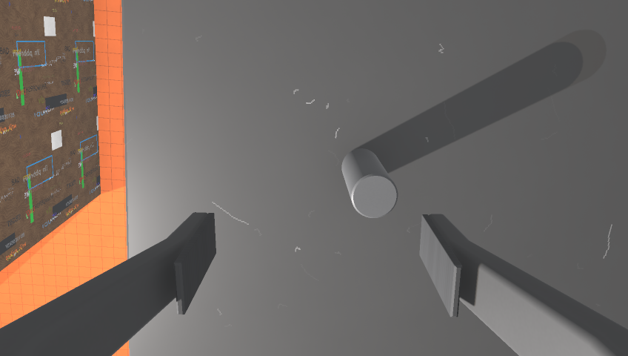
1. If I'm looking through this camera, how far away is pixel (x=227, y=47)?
~11.3 inches
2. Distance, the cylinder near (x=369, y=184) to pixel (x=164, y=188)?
~5.5 inches
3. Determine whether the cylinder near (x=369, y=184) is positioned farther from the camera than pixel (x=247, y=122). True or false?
false
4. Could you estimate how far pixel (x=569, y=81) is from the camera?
~11.8 inches
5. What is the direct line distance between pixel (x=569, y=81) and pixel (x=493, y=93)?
~1.9 inches
